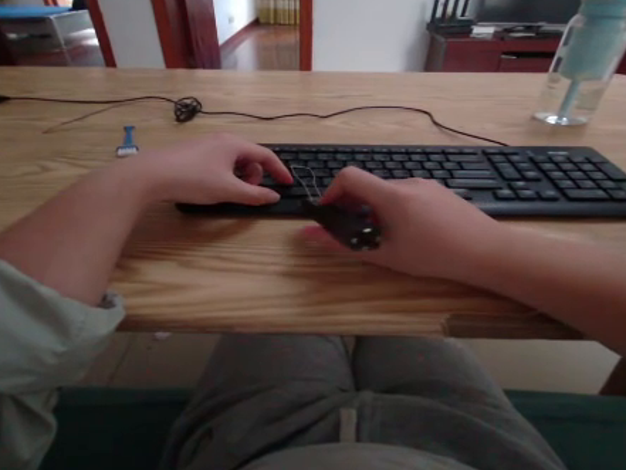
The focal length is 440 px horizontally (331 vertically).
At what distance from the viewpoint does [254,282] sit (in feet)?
1.009

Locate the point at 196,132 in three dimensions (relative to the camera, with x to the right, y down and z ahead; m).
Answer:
(-0.150, -0.174, 0.543)

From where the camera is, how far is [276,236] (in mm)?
354

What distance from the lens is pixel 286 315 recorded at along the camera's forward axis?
0.951ft

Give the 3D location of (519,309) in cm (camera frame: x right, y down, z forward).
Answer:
(12.5, 5.8, 27.8)

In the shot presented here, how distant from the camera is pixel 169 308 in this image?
0.296 metres

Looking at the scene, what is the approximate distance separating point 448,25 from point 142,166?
2.479 m

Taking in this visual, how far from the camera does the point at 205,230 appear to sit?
1.183 feet

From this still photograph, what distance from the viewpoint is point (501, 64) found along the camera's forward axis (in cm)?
218.8

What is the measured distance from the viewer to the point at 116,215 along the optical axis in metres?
0.275

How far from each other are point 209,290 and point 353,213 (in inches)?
4.68

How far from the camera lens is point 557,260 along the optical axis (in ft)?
0.832

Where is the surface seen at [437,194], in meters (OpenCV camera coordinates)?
(0.079, -0.034, 0.278)

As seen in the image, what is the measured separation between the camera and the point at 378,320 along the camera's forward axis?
287 mm
